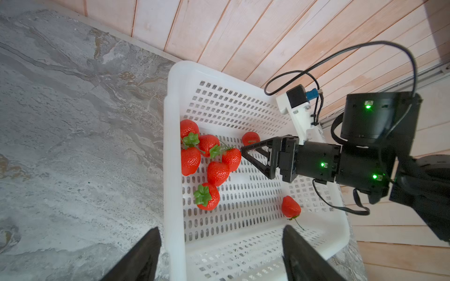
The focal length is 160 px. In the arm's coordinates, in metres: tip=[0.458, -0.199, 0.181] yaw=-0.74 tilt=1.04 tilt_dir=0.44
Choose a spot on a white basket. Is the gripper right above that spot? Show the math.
White basket: at (222, 244)
Going straight down, the gripper lands at: (182, 230)
Gap right in the image ≈ 0.107 m
Gap up in the image ≈ -0.022 m
Image right, in the arm's axes = (cos(yaw), sin(yaw)) = (cos(-0.74), sin(-0.74)) = (0.738, -0.674)
Image up, in the arm's axes = (-sin(yaw), cos(yaw)) = (0.674, 0.738)
Move = gap right * image right + gap up * image up = 0.107 * (0.738, -0.674) + (-0.022) * (0.674, 0.738) = (0.064, -0.088) m
New position = tip + move = (0.458, -0.199) + (0.064, -0.088) = (0.522, -0.287) m
Distance to move = sqrt(0.064^2 + (-0.088)^2) = 0.109 m
Lined up (within 0.02 m)? 0.109 >= 0.02, so no
